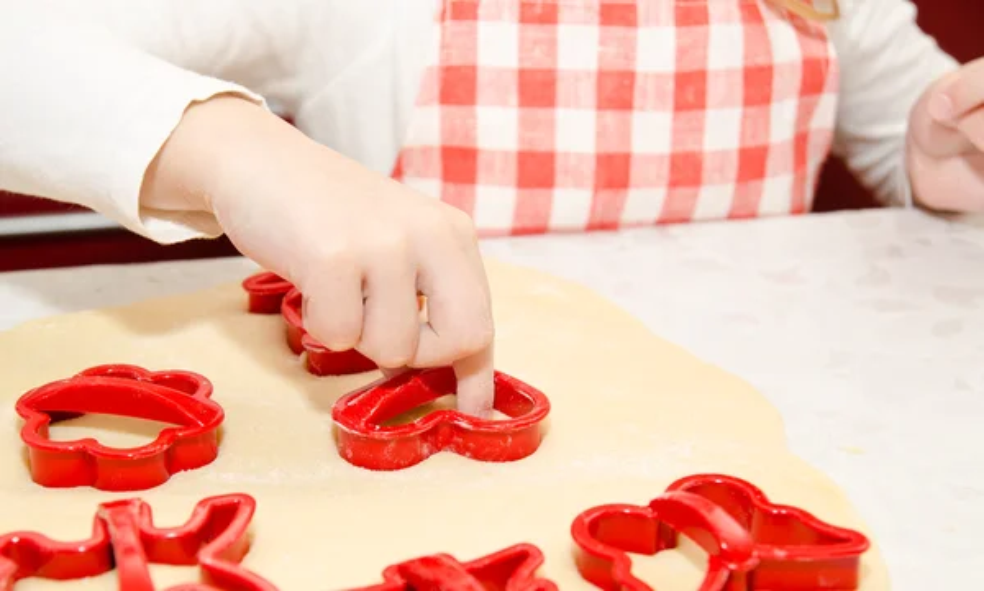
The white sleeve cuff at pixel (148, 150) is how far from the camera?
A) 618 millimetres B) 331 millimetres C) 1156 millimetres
A)
